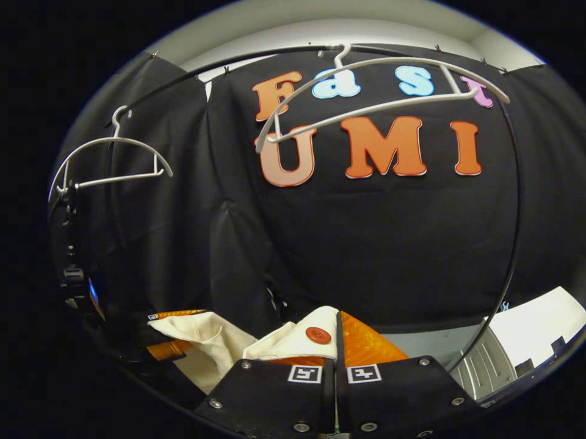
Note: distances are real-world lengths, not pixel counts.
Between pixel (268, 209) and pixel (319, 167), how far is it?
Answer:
37.5 cm
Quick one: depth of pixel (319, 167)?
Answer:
90.4 cm
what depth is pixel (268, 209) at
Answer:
106.5 cm
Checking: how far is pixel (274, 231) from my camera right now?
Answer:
109.4 cm
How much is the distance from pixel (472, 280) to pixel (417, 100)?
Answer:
106.2 cm
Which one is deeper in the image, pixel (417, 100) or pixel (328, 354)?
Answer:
Pixel (417, 100)
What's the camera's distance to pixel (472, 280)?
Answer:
64.6 cm
